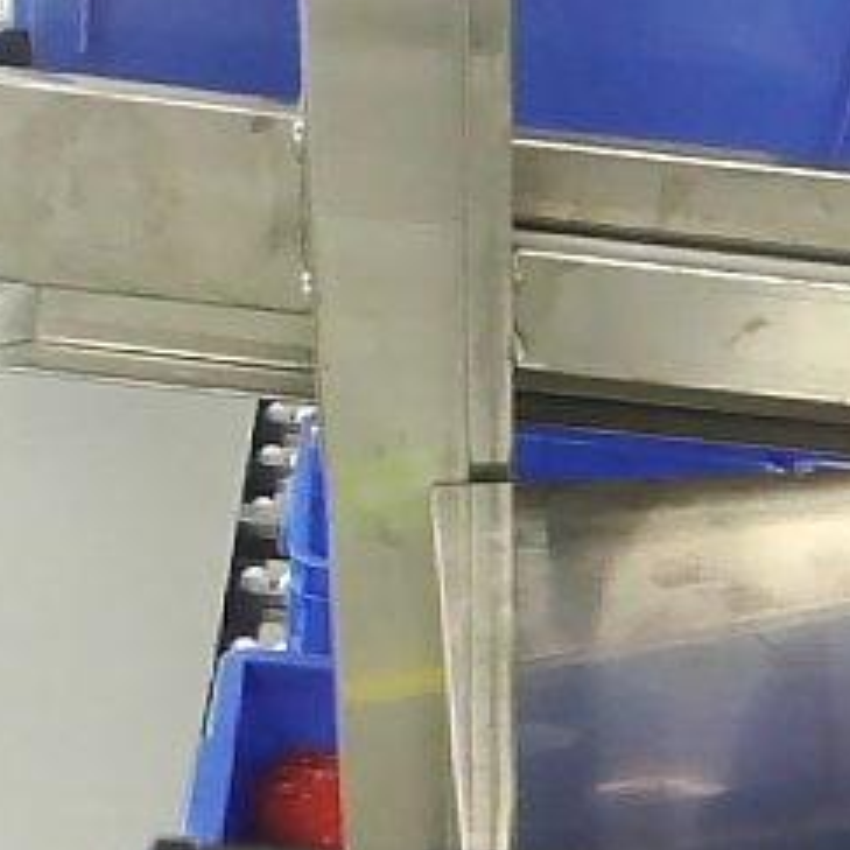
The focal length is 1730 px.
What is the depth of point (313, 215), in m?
0.54
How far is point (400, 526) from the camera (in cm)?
56.9
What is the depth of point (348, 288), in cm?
54.2
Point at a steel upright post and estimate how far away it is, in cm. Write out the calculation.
Pixel: (400, 355)
Endpoints: (322, 409), (507, 401)
Size in pixels = sqrt((507 - 322)**2 + (409 - 401)**2) = 185 px
Physical size ~ 6.0 cm
Distance = focal length * physical size / size in pixels = 1730 * 6.0 / 185 = 56.1 cm
